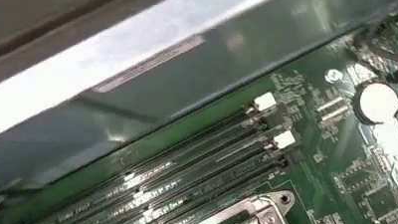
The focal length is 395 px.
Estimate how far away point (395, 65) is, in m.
0.212
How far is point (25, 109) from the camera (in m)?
0.059
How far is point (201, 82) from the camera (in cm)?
15.9
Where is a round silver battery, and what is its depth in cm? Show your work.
Position in the image: (376, 101)
Edge pixels: (351, 108), (397, 96)
Apparent span = √((397 − 351)² + (108 − 96)²) = 48 px
Real span ≈ 2.4 cm
Distance from the camera = focal length × real span ÷ apparent span = 395 × 2.4 ÷ 48 = 19.8 cm
